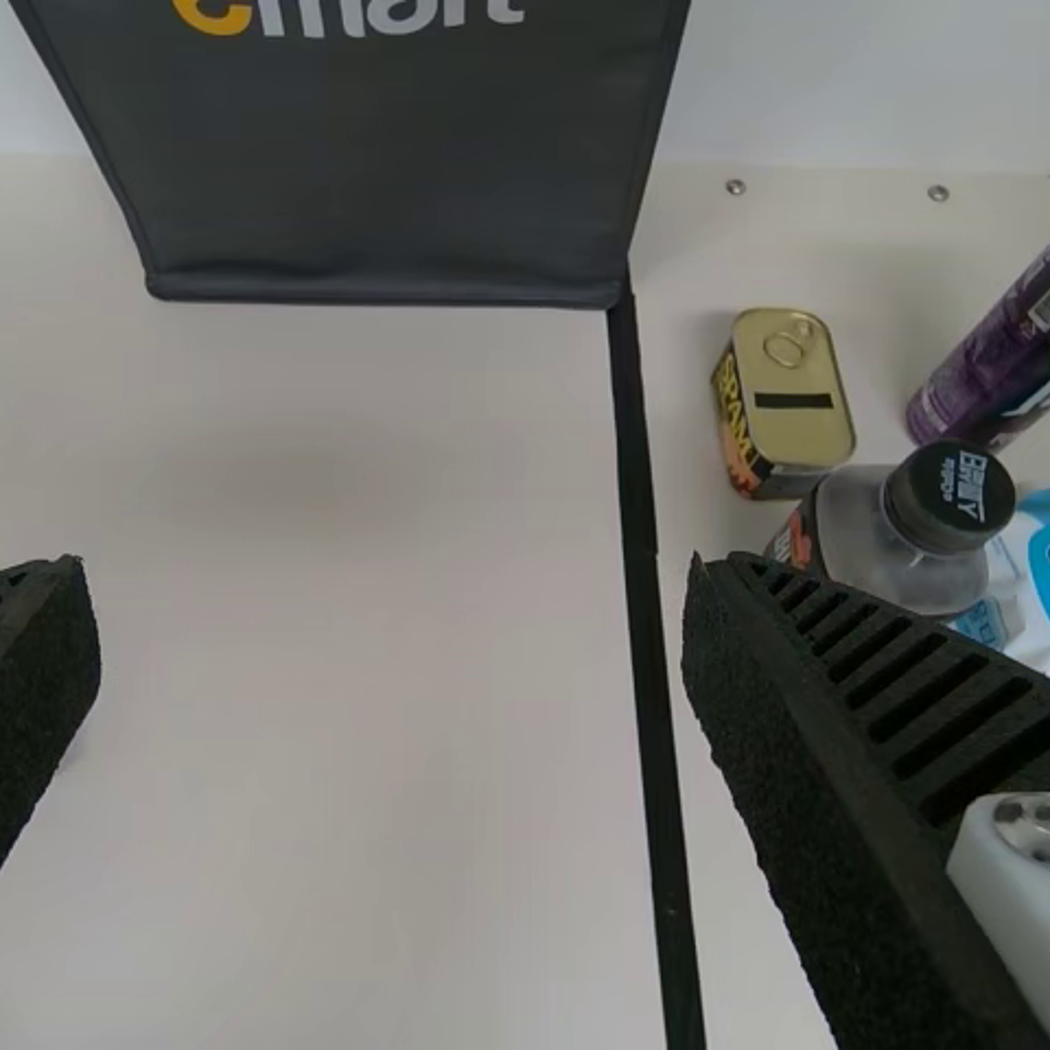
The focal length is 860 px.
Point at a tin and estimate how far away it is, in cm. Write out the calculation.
Pixel: (779, 392)
Edges: (719, 413), (844, 391)
Apparent size = sqrt((844 - 719)^2 + (413 - 391)^2) = 127 px
Actual size ≈ 6.7 cm
Depth = focal length * actual size / apparent size = 860 * 6.7 / 127 = 45.4 cm
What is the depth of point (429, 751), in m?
0.430
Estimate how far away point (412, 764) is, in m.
0.427
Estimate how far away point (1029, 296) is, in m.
0.411
